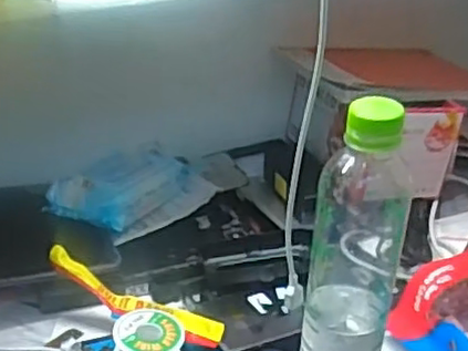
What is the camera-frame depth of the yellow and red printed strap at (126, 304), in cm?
59.6
